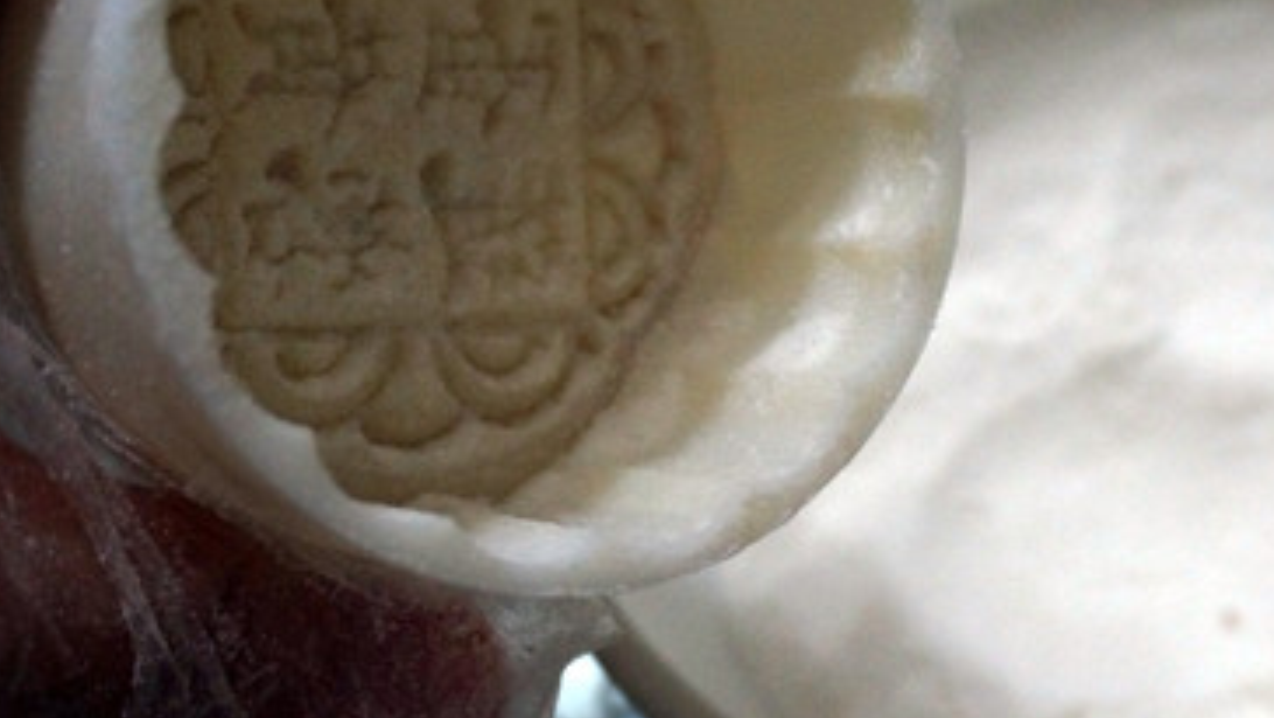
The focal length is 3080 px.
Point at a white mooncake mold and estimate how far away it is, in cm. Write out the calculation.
Location: (491, 131)
Endpoints: (1, 75), (953, 194)
Span in the image = √((953 − 1)² + (194 − 75)²) = 959 px
True span ≈ 6.7 cm
Distance from the camera = focal length × true span ÷ span in the image = 3080 × 6.7 ÷ 959 = 21.5 cm
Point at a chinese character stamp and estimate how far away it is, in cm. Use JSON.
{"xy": [435, 138], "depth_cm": 21.4}
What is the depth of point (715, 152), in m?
0.23
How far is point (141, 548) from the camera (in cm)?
20.7
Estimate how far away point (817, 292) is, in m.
0.22
